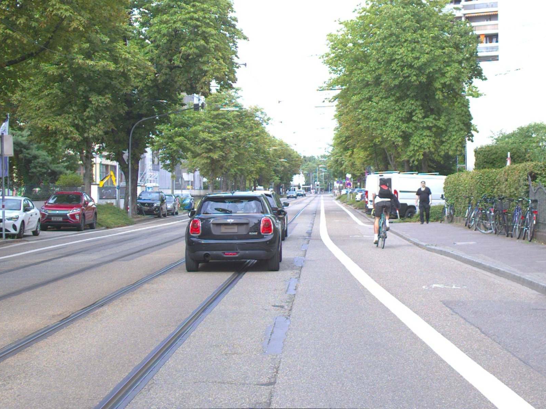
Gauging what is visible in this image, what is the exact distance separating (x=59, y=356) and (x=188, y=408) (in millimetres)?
2885

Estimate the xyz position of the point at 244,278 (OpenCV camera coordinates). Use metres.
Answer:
(-0.47, 1.24, 19.82)

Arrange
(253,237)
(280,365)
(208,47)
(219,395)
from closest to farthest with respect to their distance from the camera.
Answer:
(219,395)
(280,365)
(253,237)
(208,47)

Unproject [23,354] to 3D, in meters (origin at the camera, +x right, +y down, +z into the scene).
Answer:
(-2.26, 1.35, 10.57)

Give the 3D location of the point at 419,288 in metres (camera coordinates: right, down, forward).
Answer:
(2.20, 1.25, 17.60)

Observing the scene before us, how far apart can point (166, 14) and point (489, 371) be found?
55.0 meters

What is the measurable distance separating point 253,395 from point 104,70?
45.1 m

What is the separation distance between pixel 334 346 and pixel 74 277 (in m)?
9.49

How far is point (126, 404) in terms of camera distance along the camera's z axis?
27.2 feet

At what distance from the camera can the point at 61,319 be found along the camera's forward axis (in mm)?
13635

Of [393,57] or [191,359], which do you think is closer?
[191,359]

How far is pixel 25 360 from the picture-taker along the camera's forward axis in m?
10.3

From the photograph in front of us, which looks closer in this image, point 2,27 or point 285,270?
point 285,270

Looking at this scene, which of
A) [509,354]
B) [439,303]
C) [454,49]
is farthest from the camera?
[454,49]

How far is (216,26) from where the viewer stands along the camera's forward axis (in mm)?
60729

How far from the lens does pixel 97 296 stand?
16.3 meters

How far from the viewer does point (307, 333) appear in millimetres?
12289

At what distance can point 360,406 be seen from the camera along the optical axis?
322 inches

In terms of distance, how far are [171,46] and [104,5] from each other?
27378mm

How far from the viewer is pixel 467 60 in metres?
66.7

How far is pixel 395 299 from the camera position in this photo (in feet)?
52.0

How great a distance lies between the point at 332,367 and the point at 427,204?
126 feet
